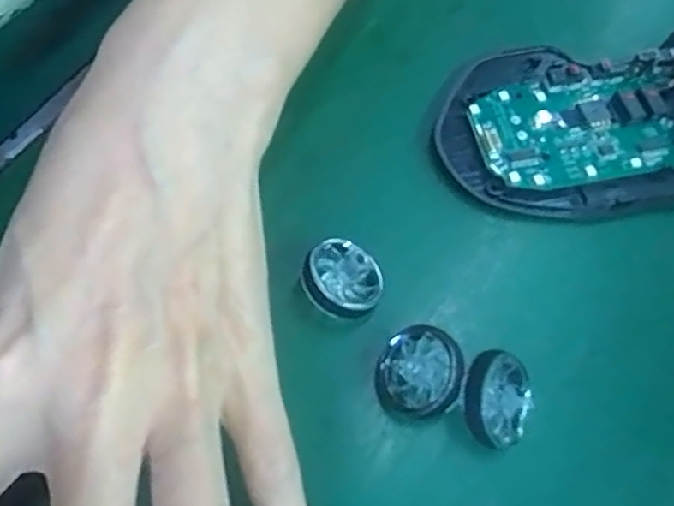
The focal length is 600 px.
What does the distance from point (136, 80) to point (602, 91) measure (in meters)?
0.167

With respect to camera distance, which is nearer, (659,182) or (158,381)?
(158,381)

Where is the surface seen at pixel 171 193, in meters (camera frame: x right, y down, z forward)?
(-0.039, -0.014, 0.139)

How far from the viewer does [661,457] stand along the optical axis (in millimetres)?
484

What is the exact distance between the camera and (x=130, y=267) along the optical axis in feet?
0.440

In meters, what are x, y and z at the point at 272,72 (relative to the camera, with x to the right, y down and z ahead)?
(-0.017, -0.048, 0.153)

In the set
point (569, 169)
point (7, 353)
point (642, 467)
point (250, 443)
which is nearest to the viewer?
point (7, 353)

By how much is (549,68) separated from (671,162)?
0.056 m

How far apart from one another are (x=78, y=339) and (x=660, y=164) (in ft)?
0.642

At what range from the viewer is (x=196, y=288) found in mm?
142

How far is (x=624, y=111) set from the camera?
214 mm

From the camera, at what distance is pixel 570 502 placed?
1.784 ft

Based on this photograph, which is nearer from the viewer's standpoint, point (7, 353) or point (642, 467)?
point (7, 353)

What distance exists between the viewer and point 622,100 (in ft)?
0.701

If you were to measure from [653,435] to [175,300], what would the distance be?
18.54 inches

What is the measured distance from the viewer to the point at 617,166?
210mm

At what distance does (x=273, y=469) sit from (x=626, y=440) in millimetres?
447

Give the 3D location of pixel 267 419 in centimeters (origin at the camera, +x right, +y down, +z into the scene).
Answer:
(-1.7, 4.0, 15.0)

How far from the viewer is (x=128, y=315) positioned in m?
0.132

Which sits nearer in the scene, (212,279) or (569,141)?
(212,279)

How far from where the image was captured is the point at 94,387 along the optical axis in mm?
129

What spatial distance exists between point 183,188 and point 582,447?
49.3 cm

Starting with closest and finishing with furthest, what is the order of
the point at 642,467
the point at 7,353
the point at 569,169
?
1. the point at 7,353
2. the point at 569,169
3. the point at 642,467
